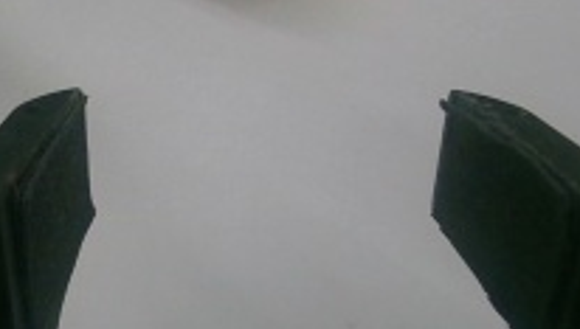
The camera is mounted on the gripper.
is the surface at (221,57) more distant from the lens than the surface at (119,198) Yes
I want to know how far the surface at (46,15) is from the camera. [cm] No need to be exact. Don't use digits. Thirty-four centimetres
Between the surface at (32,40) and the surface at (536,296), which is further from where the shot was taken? The surface at (32,40)
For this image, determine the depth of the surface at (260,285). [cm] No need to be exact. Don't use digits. Twenty-two centimetres
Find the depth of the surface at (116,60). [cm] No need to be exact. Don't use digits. Thirty-one centimetres
